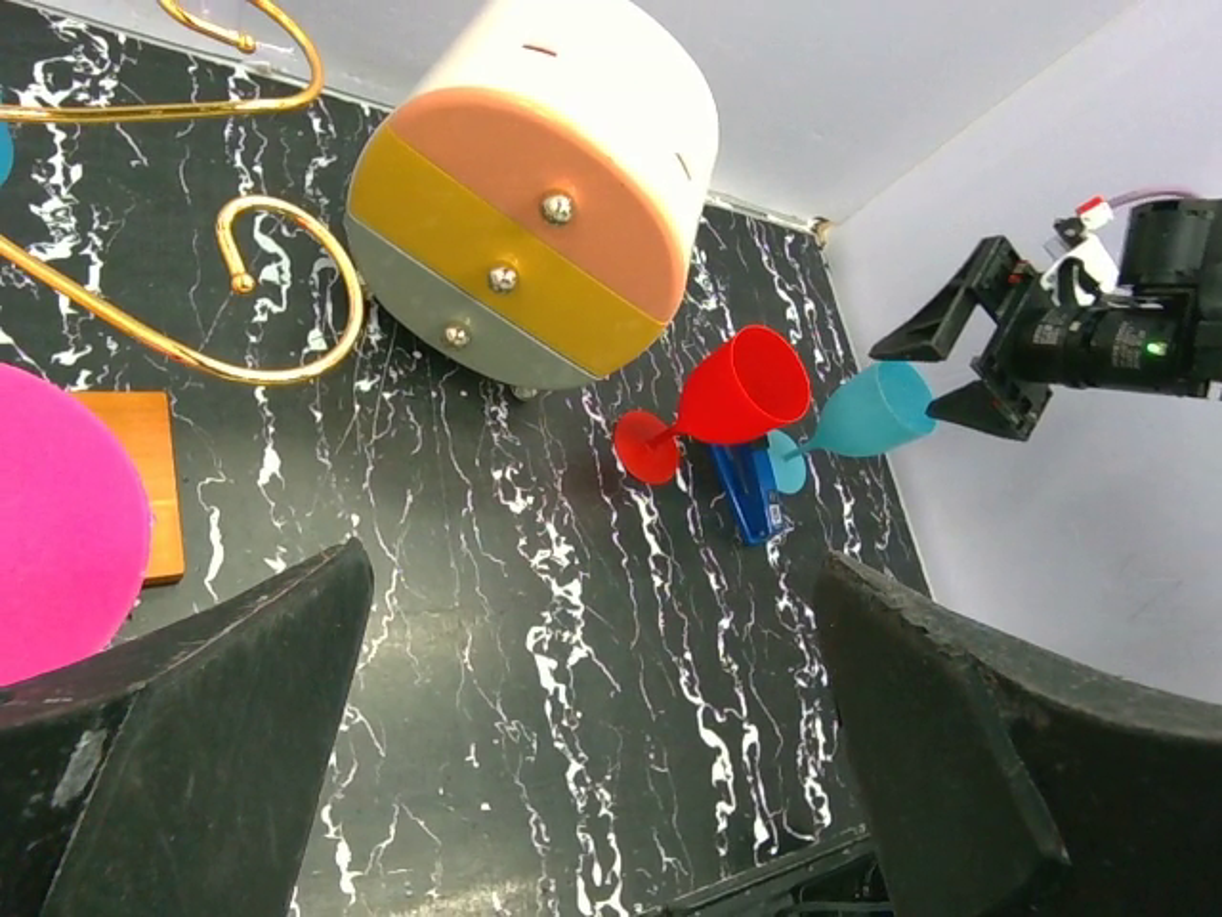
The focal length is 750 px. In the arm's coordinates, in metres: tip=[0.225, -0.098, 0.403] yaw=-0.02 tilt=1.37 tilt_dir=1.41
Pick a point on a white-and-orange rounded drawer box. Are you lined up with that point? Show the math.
White-and-orange rounded drawer box: pixel (527, 195)
Where the gripper would land if lowered vertically: (230, 731)
Error right in the image ≈ 0.074 m
Error up in the image ≈ 0.302 m
Image right, in the arm's axes = (cos(yaw), sin(yaw)) = (cos(-0.02), sin(-0.02)) = (1.000, -0.020)
Image up, in the arm's axes = (-sin(yaw), cos(yaw)) = (0.020, 1.000)
Move = error right × image right + error up × image up = 0.074 × (1.000, -0.020) + 0.302 × (0.020, 1.000) = (0.080, 0.301) m
Target = tip + move = (0.225, -0.098) + (0.080, 0.301) = (0.305, 0.203) m
Length of the move = √(0.080² + 0.301²) = 0.311 m
Lined up (within 0.02 m)? 0.311 ≥ 0.02, so no
